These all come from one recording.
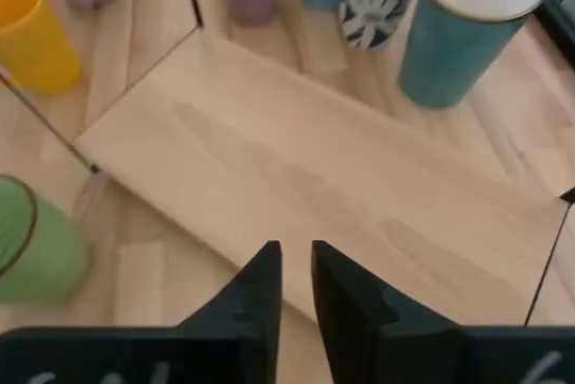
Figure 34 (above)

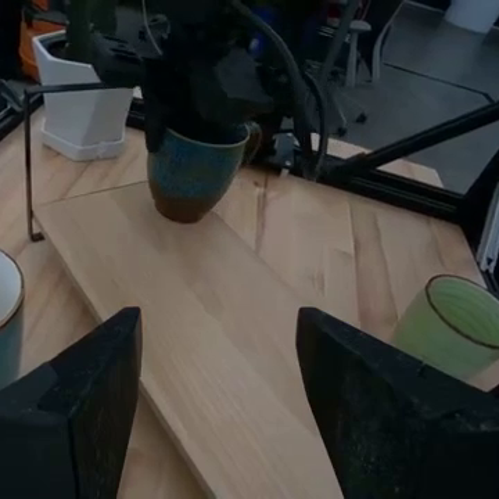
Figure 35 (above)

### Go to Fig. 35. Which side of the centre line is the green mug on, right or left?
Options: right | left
right

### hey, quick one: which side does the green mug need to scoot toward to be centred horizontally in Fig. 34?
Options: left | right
right

